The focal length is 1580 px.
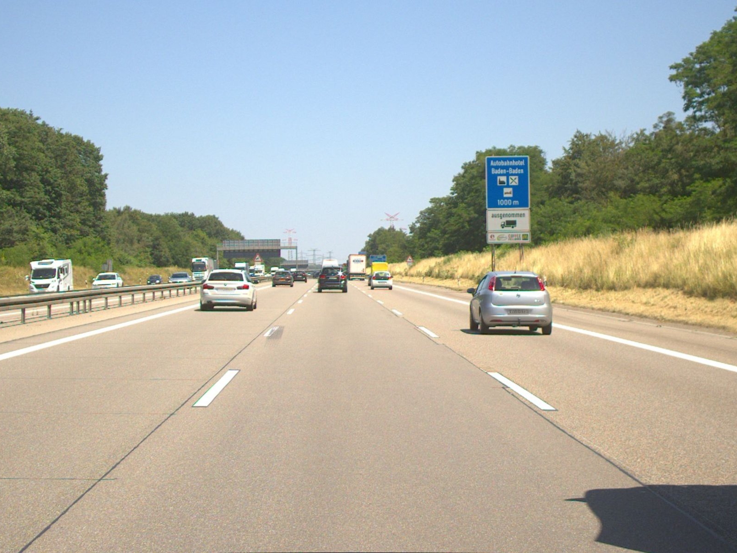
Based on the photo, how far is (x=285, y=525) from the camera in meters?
9.43

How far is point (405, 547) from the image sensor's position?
29.0ft

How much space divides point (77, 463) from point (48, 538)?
3356mm

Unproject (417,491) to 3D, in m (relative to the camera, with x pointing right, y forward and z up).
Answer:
(0.34, 10.95, -1.48)

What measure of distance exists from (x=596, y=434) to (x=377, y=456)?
2.81 metres

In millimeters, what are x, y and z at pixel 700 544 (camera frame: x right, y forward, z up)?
(1862, 8873, -1492)

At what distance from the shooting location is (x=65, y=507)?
1000cm

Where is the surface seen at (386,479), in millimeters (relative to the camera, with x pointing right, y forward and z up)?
(128, 11421, -1454)

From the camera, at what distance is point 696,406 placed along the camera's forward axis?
18.0 meters

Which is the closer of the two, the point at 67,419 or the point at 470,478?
the point at 470,478

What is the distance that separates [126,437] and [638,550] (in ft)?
21.6

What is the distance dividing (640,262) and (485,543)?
60.5 metres

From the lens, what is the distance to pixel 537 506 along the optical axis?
403 inches

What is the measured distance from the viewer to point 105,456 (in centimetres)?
1278

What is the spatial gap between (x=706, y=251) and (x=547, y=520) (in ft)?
159

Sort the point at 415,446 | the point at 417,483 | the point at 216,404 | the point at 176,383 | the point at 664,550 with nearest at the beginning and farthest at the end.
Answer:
the point at 664,550
the point at 417,483
the point at 415,446
the point at 216,404
the point at 176,383

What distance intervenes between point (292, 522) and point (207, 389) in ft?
33.6

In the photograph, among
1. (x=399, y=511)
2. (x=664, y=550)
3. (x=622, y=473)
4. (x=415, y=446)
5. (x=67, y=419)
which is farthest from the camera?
(x=67, y=419)

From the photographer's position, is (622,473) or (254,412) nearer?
(622,473)

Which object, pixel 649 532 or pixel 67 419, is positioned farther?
pixel 67 419

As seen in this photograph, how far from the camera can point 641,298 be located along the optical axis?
59309mm

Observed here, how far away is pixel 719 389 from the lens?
20.5 m

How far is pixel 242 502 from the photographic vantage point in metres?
10.2
